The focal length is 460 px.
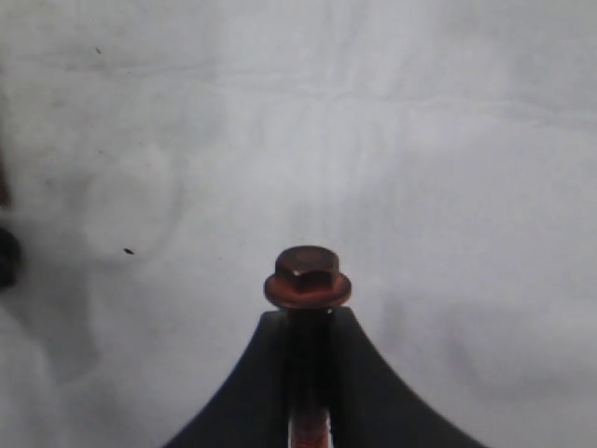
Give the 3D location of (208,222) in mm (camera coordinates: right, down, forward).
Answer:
(-43, 8, 209)

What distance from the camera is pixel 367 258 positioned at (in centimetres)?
20.7

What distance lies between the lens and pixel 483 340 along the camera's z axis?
0.20m

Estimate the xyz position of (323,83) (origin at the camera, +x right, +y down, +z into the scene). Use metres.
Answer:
(0.009, -0.055, 0.207)

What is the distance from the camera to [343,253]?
8.18 inches

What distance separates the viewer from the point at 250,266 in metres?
0.21

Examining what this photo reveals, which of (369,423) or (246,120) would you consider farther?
(246,120)

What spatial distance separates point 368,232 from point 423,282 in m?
0.03

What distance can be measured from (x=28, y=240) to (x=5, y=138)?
4.8 cm

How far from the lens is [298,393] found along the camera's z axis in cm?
10.3

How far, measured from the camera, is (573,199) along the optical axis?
20.4 centimetres

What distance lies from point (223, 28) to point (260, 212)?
8.5cm

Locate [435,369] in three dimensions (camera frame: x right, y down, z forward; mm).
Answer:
(59, 73, 204)

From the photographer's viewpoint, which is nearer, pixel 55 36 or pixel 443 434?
pixel 443 434

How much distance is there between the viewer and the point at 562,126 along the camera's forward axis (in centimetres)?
20.5

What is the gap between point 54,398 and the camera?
21.3cm

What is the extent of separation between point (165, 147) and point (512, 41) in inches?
6.40

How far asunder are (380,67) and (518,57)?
61 millimetres

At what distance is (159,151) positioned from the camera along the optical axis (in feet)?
0.69

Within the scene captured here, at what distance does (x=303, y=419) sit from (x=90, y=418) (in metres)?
0.15
